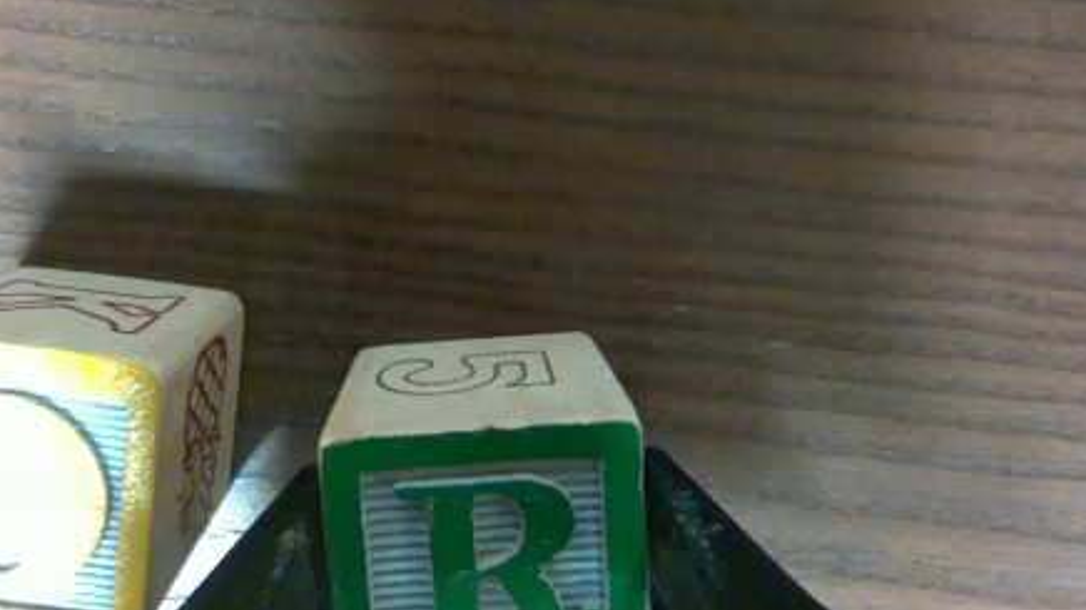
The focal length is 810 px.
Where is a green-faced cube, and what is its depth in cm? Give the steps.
Position in the image: (481, 461)
Edges: (326, 521), (644, 507)
Size in the image = √((644 − 326)² + (521 − 507)²) = 318 px
True size ≈ 3.0 cm
Depth = focal length × true size / size in the image = 810 × 3.0 / 318 = 7.6 cm
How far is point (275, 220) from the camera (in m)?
0.101
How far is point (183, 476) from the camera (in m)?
0.084
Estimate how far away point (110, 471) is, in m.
0.075
